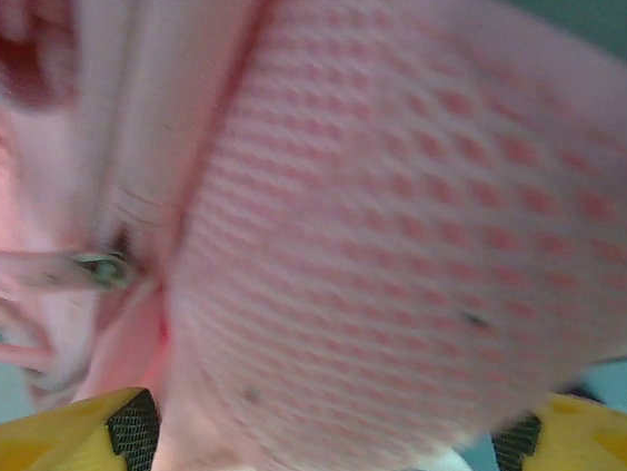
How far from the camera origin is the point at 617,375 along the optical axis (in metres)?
0.163

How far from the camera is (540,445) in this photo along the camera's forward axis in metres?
0.072

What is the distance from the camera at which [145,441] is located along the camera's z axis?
88 millimetres

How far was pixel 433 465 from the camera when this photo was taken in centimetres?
29.8

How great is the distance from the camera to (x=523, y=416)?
7.7cm

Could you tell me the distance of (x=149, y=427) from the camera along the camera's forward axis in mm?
91

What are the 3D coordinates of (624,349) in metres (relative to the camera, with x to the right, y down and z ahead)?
(0.118, 0.043, 0.161)

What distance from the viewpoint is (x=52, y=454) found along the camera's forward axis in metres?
0.065

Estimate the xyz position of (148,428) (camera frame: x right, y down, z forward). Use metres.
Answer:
(-0.034, 0.040, 0.090)

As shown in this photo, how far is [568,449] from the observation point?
6.5 centimetres

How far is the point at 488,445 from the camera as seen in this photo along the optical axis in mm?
228
